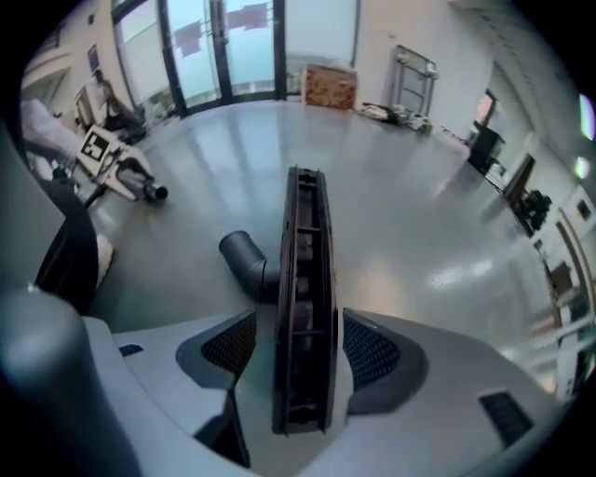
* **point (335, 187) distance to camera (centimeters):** 28.1
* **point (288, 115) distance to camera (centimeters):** 68.2
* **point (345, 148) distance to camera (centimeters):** 40.3
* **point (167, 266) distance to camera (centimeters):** 17.5
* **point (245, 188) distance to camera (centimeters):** 26.2
